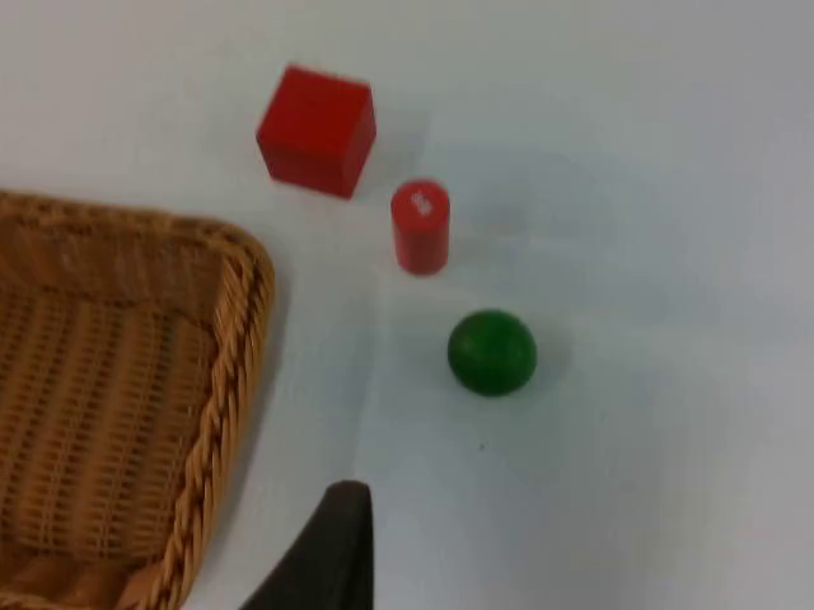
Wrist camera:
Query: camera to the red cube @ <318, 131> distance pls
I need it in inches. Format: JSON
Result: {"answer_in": 16.0}
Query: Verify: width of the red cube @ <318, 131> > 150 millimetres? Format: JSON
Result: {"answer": false}
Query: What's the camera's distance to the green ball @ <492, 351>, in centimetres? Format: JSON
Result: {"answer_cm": 36.8}
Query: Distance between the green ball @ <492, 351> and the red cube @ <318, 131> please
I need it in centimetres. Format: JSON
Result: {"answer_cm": 14.8}
